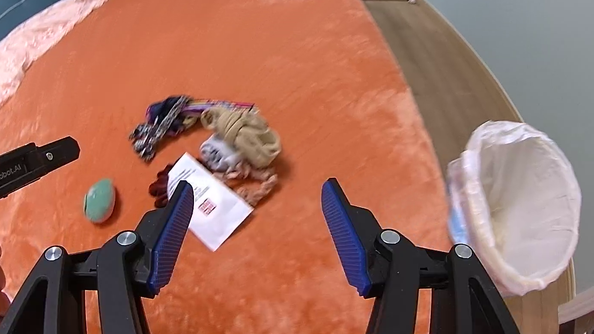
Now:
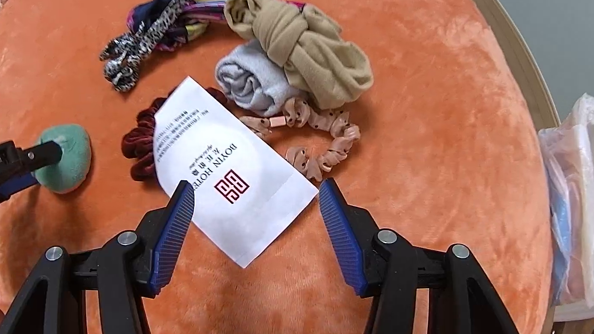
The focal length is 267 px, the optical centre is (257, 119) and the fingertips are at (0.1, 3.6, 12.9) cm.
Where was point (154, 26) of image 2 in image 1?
[164, 120]
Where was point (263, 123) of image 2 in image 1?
[224, 176]
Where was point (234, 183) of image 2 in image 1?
[208, 205]
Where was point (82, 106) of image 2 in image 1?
[117, 168]
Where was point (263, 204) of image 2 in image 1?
[223, 216]
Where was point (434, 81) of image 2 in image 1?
[337, 143]
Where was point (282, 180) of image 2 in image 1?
[232, 204]
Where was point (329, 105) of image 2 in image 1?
[258, 165]
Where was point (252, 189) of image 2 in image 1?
[217, 208]
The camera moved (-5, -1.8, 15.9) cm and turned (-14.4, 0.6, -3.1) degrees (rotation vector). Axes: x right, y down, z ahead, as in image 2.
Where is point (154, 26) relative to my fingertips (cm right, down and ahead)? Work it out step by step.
In image 1: (164, 120)
Lens distortion: too large to triangulate
Estimated depth ≈ 23.6 cm
Right of the camera ≈ -10.1 cm
Down from the camera ≈ -9.1 cm
Offset = (right, down, depth) - fingertips = (-10.1, -9.1, 23.6) - (0.1, 3.6, 12.9) = (-10.2, -12.7, 10.7) cm
If I closed now, would that point be between the fingertips? no
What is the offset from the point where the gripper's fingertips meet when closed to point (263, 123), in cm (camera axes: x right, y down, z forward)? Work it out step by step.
In image 1: (224, 176)
Lens distortion: small
Without the rotation = (224, 176) rotated by (14.4, -0.6, 3.1) degrees = (221, 106)
Shift in x = 221 - 263 = -42 px
Pixels from centre = 221 - 257 = -36 px
Depth = (focal length * move right - pixels from centre * move ahead) / shift = (267 * (-5) - (-36) * 15.9) / (-42) = (-1335 - (-572.4)) / (-42) = -762.6 / (-42) = 18.2 cm
Right of the camera = (x - centre x) * depth / focal length = (263 - 257) * 18.2 / 267 = 0.4 cm
Down from the camera = (y - centre y) * depth / focal length = (123 - 119) * 18.2 / 267 = 0.3 cm
Offset = (right, down, depth) - fingertips = (0.4, 0.3, 18.2) - (0.1, 3.6, 12.9) = (0.3, -3.3, 5.3) cm
If I closed now, would that point be between the fingertips? no
